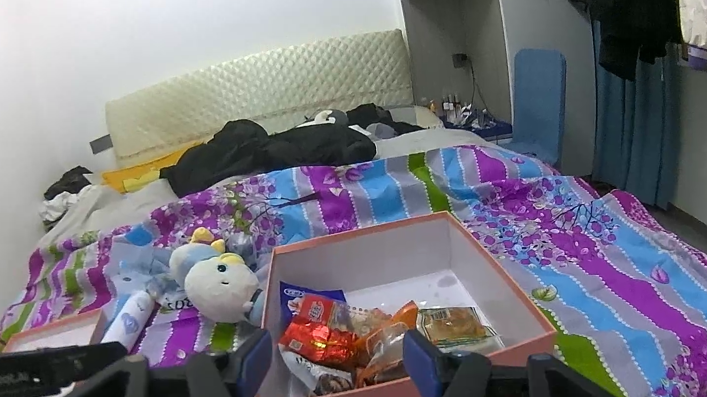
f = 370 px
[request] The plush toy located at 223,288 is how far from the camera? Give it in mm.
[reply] 569mm
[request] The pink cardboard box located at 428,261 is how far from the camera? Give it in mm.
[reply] 653mm
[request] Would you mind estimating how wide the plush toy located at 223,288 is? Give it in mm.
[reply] 113mm
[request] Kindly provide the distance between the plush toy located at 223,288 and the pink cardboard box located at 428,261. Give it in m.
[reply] 0.362m
